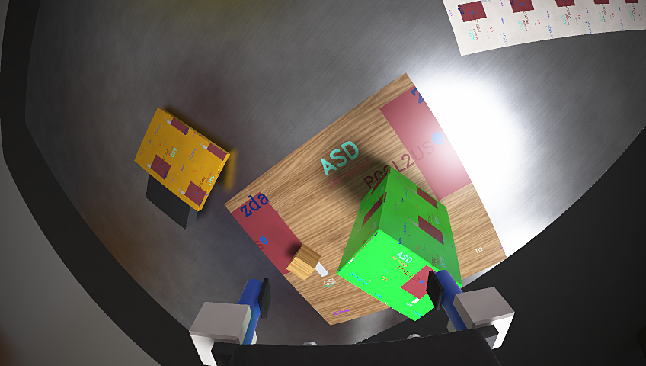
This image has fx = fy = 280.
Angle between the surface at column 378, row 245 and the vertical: 90 degrees
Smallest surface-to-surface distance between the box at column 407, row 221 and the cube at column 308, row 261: 10.3 cm
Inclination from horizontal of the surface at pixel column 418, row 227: 90 degrees
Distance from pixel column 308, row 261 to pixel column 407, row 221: 17.5 cm
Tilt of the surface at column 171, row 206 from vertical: 90 degrees
